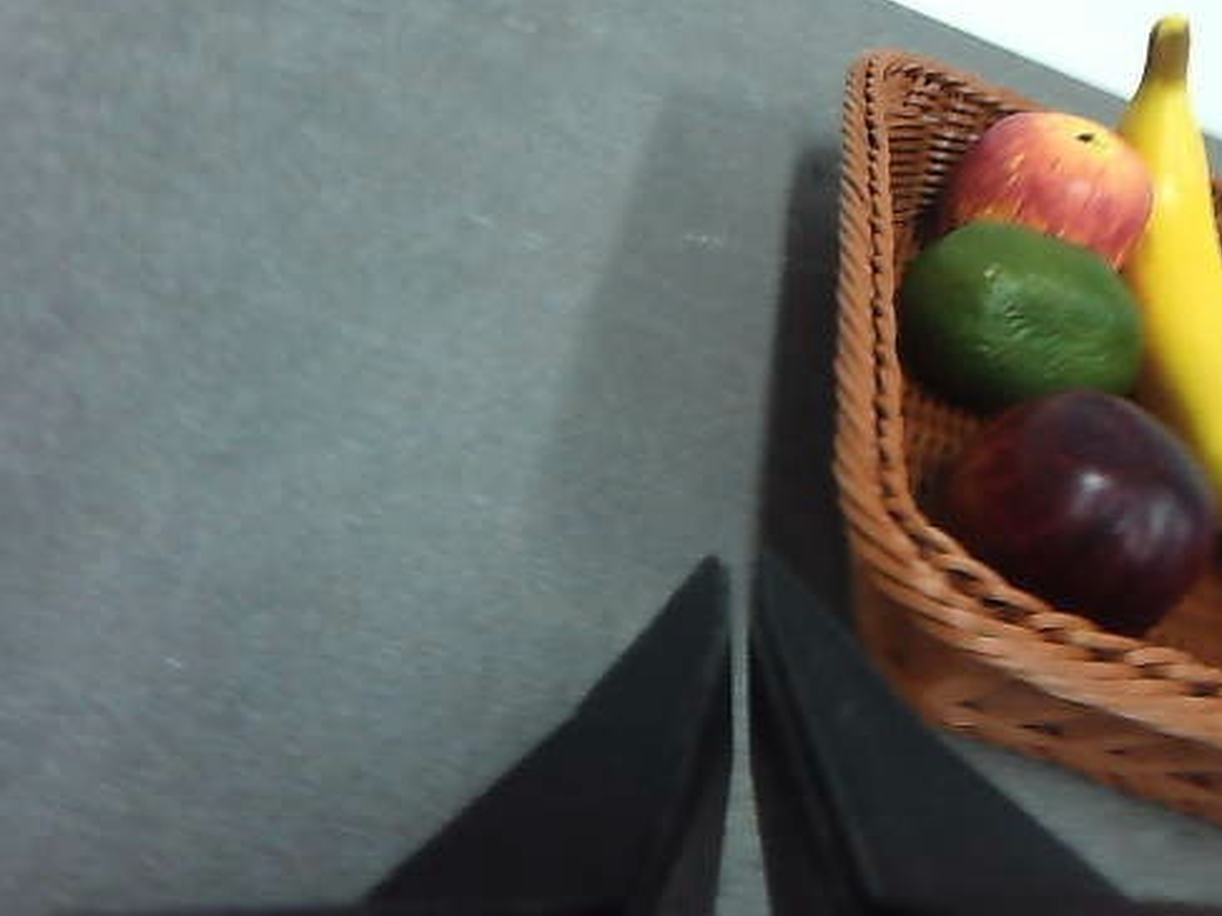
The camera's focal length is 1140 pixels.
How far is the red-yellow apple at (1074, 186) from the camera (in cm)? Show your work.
Real span ≈ 6.6 cm
Edge pixels: (961, 160), (1152, 204)
Apparent span = √((1152 - 961)² + (204 - 160)²) = 196 px
Distance = focal length · real span / apparent span = 1140 · 6.6 / 196 = 38.4 cm
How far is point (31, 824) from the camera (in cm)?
18.1
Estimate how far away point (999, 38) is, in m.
0.720
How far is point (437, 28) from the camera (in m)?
0.445
